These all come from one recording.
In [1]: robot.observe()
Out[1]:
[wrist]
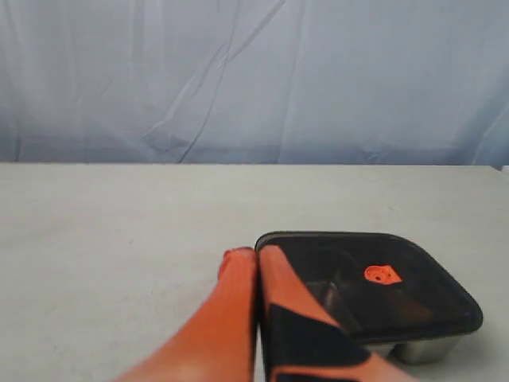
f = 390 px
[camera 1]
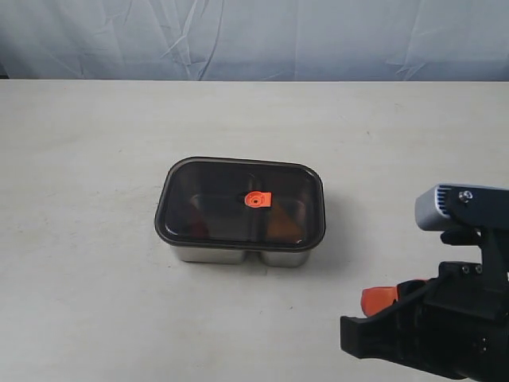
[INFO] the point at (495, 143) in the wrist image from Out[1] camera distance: 99 cm
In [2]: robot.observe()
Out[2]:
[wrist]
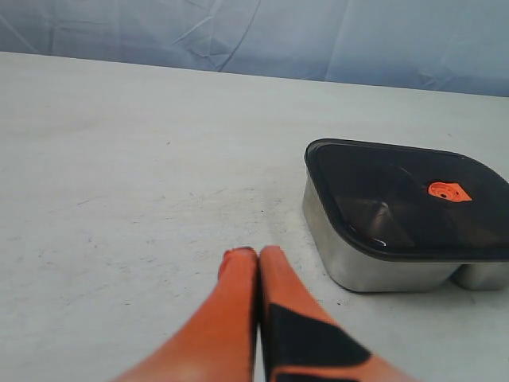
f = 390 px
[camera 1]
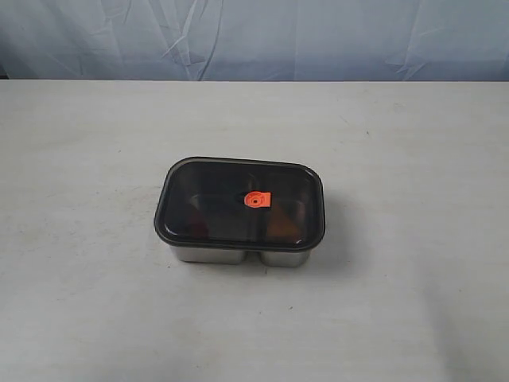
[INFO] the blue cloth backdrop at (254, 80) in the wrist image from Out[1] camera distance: 73 cm
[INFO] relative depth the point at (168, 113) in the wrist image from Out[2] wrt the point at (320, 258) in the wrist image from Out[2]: 16 cm
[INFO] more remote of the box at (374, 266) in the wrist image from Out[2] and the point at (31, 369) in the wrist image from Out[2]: The box at (374, 266) in the wrist image from Out[2]
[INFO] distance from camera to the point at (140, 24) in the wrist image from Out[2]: 64 cm
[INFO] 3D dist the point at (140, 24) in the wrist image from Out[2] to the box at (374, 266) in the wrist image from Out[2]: 54 cm
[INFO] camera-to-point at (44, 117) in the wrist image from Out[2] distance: 45 cm
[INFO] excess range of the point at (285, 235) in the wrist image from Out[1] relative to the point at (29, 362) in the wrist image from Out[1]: 12 cm
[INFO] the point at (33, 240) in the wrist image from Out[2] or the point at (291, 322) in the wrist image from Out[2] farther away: The point at (33, 240) in the wrist image from Out[2]
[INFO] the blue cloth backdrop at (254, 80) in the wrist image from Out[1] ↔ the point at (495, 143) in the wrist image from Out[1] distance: 66 cm
